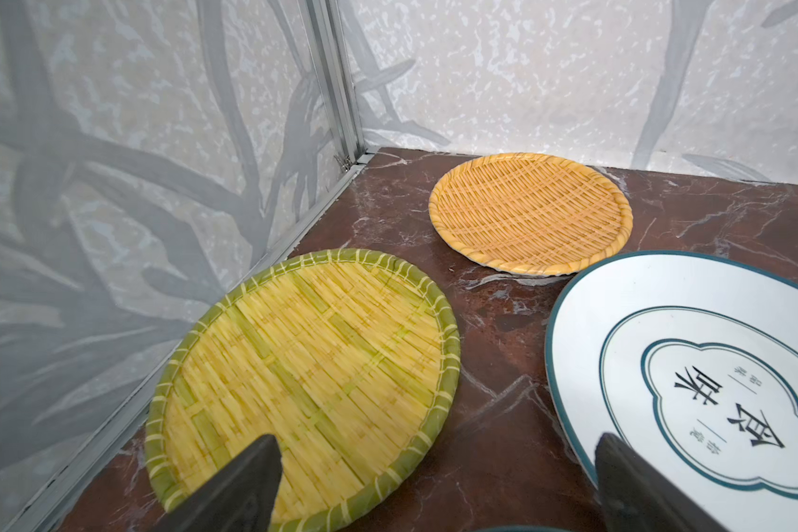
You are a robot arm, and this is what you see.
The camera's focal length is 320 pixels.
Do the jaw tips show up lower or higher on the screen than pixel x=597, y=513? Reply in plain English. The jaw tips are higher in the 2D image.
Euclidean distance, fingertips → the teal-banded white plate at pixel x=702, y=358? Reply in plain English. Estimated at 19cm.
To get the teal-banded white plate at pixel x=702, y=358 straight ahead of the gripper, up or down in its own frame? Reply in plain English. Go down.
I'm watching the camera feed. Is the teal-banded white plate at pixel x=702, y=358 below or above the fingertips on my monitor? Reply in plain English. The teal-banded white plate at pixel x=702, y=358 appears above the fingertips in the 2D image.
